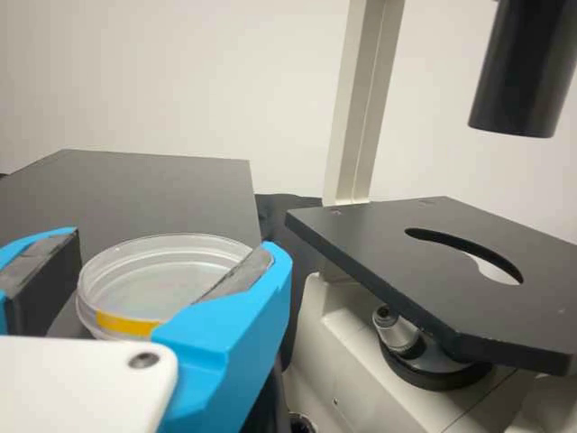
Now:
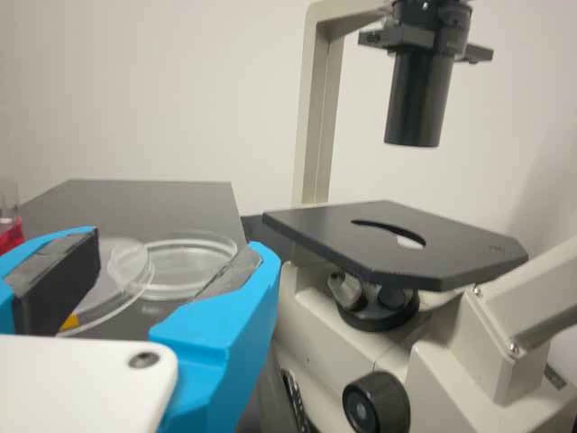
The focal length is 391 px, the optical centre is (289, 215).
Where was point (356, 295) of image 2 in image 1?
[411, 341]
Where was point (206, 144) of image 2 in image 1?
[226, 114]
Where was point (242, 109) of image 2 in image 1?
[267, 75]
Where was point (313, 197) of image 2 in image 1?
[351, 190]
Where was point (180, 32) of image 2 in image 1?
out of view
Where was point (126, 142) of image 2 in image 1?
[139, 107]
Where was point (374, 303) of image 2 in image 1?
[435, 351]
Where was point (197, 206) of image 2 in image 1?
[206, 192]
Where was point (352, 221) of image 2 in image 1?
[407, 231]
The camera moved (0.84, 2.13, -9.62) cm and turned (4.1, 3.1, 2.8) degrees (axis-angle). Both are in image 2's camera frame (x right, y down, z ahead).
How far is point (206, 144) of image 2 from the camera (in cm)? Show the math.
Same point in image 1: (226, 114)
Lens distortion: small
With the camera's turn undone = (226, 114) rotated by (-4.1, -3.1, -2.8) degrees = (201, 146)
Parallax in x = 201 - 206 = -5 px, too small to triangulate
Depth by eye ≈ 103.7 cm
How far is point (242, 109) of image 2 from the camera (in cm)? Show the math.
Same point in image 1: (267, 75)
Lens distortion: small
With the camera's turn undone = (267, 75) rotated by (-4.1, -3.1, -2.8) degrees = (240, 107)
Parallax in x = 240 - 242 = -2 px, too small to triangulate
Depth by eye ≈ 102.0 cm
